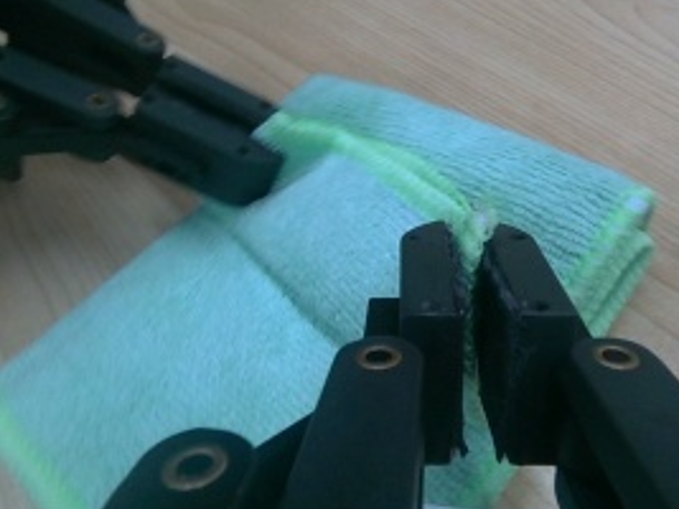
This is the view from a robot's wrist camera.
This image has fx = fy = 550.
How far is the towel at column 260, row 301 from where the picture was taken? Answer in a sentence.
The depth is 0.126 meters.

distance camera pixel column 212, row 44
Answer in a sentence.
I'd say 0.259 meters.

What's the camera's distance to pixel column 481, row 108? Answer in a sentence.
It's about 0.186 meters away.

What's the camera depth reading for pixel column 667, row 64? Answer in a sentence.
It's 0.174 meters away.

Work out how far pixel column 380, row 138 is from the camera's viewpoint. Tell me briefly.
About 0.142 meters from the camera.

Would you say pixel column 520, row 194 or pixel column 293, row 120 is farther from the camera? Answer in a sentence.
It would be pixel column 293, row 120.

